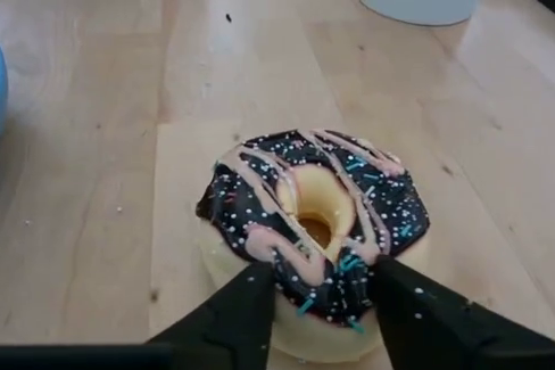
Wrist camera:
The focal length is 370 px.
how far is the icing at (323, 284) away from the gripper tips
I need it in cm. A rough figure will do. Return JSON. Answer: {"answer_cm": 1}
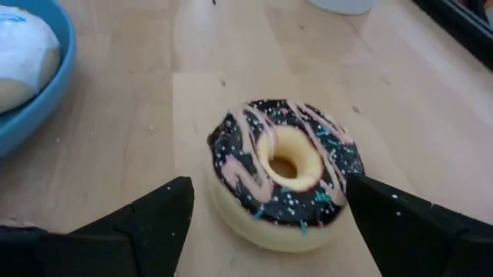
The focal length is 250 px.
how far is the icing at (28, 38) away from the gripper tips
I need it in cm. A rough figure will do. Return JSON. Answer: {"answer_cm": 14}
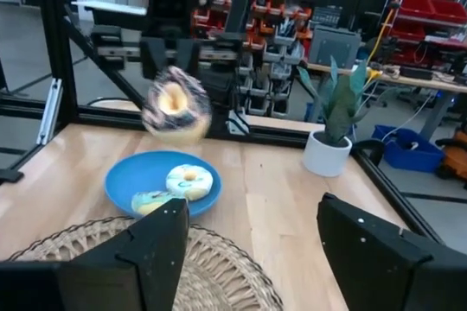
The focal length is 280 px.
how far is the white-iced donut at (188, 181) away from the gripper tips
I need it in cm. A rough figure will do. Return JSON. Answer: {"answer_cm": 37}
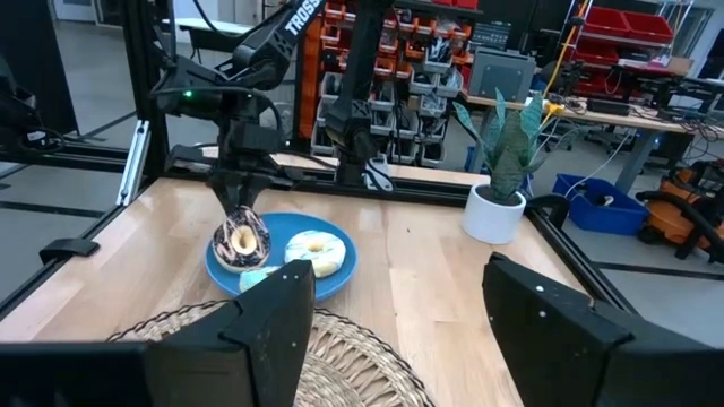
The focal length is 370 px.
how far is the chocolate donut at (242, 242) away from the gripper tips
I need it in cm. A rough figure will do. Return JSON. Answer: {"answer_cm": 38}
